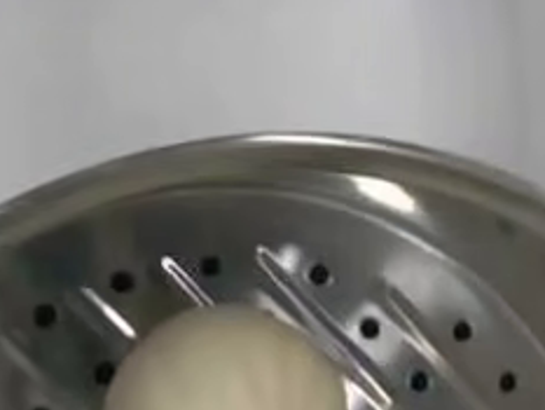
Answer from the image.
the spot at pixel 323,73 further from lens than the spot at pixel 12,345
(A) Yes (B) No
A
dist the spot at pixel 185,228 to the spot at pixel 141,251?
0.015 meters
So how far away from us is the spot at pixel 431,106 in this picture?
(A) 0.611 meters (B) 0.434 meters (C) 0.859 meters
B
